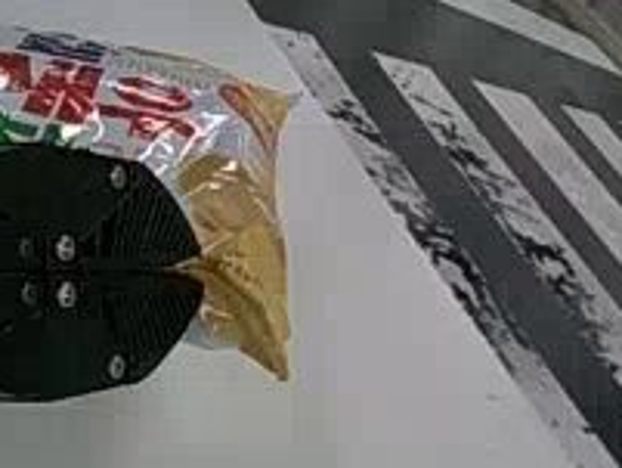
[request] Relative to the camera, is the spot at [499, 187] farther off than the spot at [586, 156]?
[reply] nope
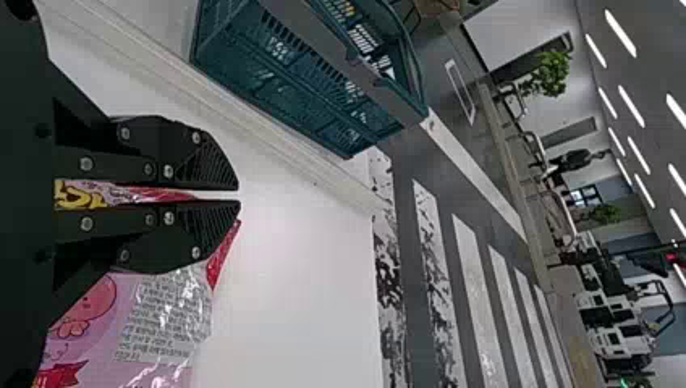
[request] Relative to the camera, is the spot at [241, 154] farther off than the spot at [478, 110]?
[reply] nope
